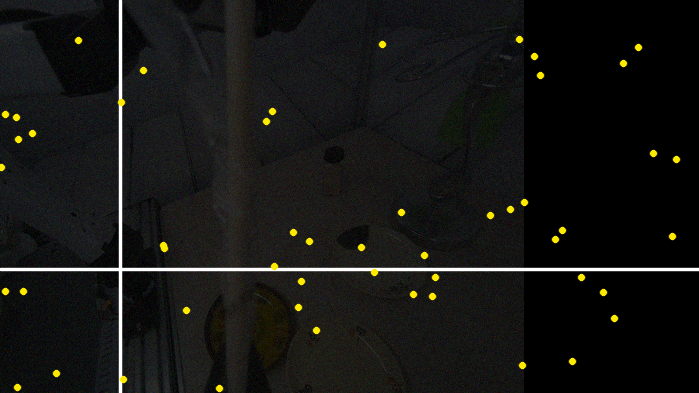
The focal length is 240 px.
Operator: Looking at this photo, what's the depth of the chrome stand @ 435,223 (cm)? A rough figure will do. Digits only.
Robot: 48
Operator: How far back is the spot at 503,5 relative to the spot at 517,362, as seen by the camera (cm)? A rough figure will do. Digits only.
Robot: 16
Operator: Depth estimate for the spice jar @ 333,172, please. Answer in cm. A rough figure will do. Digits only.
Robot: 56
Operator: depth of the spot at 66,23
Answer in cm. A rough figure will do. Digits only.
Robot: 19
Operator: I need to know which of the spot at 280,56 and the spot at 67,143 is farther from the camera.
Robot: spot at 280,56
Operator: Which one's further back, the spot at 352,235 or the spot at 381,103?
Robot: spot at 381,103
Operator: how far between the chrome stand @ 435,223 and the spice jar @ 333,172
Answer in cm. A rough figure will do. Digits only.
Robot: 21
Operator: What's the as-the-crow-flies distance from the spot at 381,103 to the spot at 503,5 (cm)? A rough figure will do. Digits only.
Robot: 28
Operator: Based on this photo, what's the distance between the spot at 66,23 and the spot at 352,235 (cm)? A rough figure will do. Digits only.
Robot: 50
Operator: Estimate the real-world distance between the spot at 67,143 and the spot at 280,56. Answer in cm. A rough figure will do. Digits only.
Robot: 57
